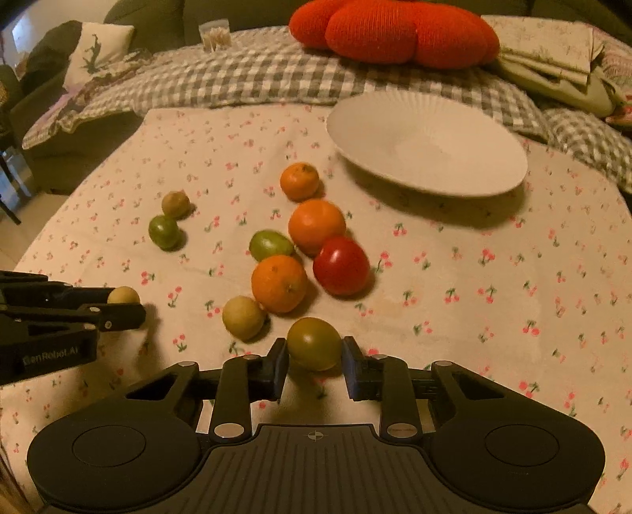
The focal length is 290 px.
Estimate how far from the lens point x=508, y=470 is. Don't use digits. four centimetres
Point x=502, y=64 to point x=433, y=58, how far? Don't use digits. twenty-three centimetres
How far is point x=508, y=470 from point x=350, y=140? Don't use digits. twenty-eight centimetres
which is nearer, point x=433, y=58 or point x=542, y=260 point x=542, y=260
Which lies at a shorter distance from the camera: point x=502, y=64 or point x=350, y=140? point x=350, y=140
